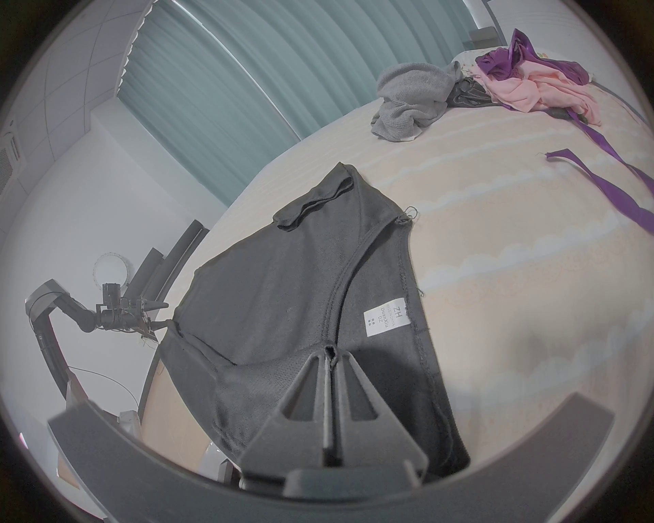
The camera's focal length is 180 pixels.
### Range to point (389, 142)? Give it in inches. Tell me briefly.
I'd estimate 11.0 in.

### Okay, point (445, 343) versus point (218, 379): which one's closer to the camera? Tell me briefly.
Point (445, 343).

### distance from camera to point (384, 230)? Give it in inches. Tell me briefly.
Point (384, 230) sits about 6.1 in away.

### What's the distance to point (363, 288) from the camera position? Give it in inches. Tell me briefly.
It's 5.5 in away.

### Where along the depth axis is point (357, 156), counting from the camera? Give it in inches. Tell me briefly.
12.5 in or so.

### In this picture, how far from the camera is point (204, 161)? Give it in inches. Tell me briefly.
Its depth is about 70.2 in.

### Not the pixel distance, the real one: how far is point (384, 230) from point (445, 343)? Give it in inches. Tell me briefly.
4.1 in

